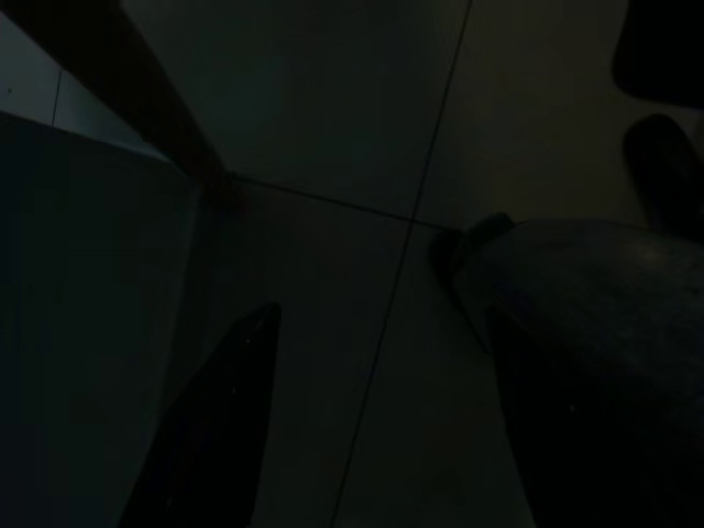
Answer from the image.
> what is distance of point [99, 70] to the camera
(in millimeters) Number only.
244
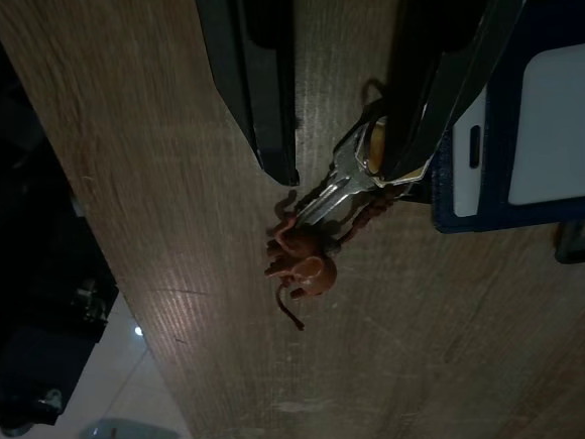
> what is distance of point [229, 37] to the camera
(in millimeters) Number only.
68
